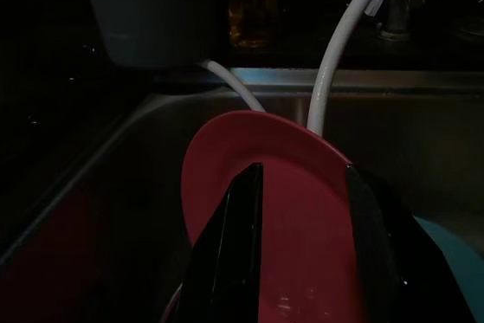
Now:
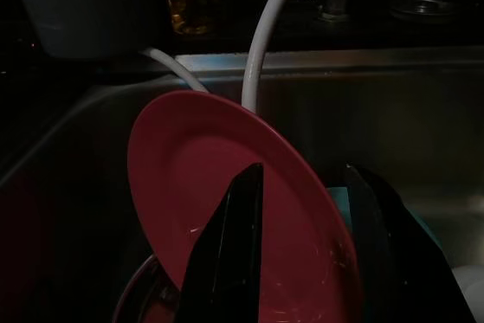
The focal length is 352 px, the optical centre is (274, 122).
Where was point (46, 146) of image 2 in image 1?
[106, 154]
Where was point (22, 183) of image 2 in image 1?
[84, 189]
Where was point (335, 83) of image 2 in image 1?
[393, 105]
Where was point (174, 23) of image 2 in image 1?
[231, 36]
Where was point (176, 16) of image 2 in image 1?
[233, 29]
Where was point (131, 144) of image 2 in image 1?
[187, 157]
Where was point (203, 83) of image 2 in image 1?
[257, 98]
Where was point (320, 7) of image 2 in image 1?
[379, 24]
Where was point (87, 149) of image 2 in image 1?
[143, 157]
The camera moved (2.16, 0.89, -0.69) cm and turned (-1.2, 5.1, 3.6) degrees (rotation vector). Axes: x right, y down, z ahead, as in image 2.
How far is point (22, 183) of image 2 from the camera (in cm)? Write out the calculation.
Same point in image 1: (84, 189)
Lens distortion: small
With the camera's turn undone = (84, 189) rotated by (1.2, -5.1, -3.6) degrees = (47, 198)
Shift in x = 47 − 22 = 25 px
Pixels from centre = 47 − 274 = -227 px
Depth = (focal length × move right − pixels from centre × move ahead) ÷ shift = (352 × 2.16 − (-227) × (-0.69)) ÷ 25 = (760.32 − 156.63) ÷ 25 = 603.69 ÷ 25 = 24.1 cm
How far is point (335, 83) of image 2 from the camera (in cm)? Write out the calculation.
Same point in image 1: (393, 105)
Lens distortion: small
With the camera's turn undone = (393, 105) rotated by (1.2, -5.1, -3.6) degrees = (358, 92)
Shift in x = 358 − 335 = 23 px
Pixels from centre = 358 − 274 = 84 px
Depth = (focal length × move right − pixels from centre × move ahead) ÷ shift = (352 × 2.16 − 84 × (-0.69)) ÷ 23 = (760.32 − (-57.96)) ÷ 23 = 818.28 ÷ 23 = 35.6 cm
